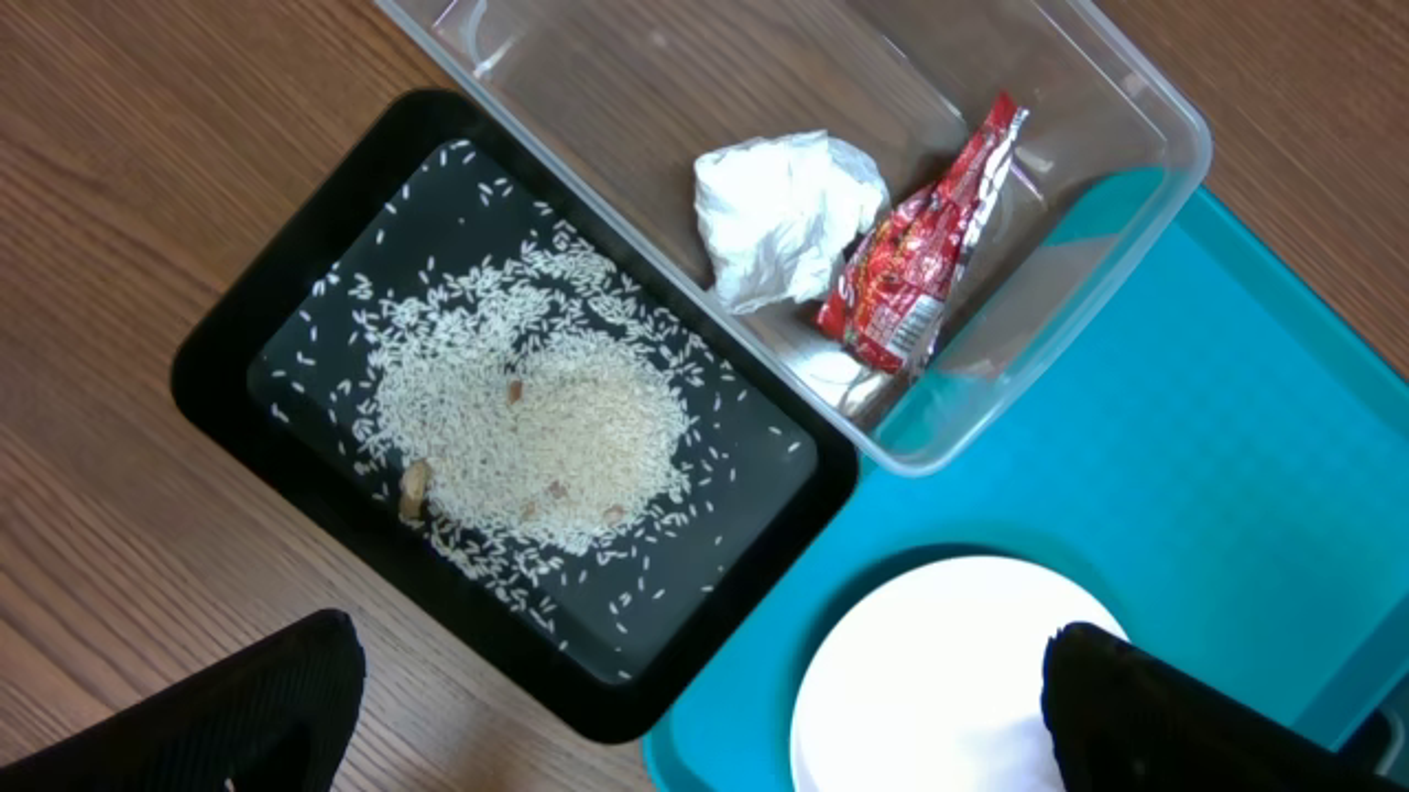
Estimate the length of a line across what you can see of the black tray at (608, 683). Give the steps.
Real size ≈ 27.8 cm
Opposite edges: (289, 225), (741, 617)
Size in the image = √((741 - 289)² + (617 - 225)²) = 598 px
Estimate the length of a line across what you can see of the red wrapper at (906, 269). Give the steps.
Real size ≈ 11.4 cm
Opposite edges: (862, 359), (974, 135)
Size in the image = √((974 - 862)² + (359 - 135)²) = 250 px
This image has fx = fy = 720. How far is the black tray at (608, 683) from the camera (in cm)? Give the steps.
Depth = focal length × real size / size in the image = 720 × 27.8 / 598 = 33.5 cm
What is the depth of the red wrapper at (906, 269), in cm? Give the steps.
Depth = focal length × real size / size in the image = 720 × 11.4 / 250 = 32.8 cm
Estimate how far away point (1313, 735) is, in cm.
38.8
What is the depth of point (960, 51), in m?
0.332
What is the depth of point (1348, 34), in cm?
38.2
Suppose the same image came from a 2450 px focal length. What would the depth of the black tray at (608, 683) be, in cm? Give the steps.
Depth = focal length × real size / size in the image = 2450 × 27.8 / 598 = 113.9 cm
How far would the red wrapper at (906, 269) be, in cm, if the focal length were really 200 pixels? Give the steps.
Depth = focal length × real size / size in the image = 200 × 11.4 / 250 = 9.1 cm
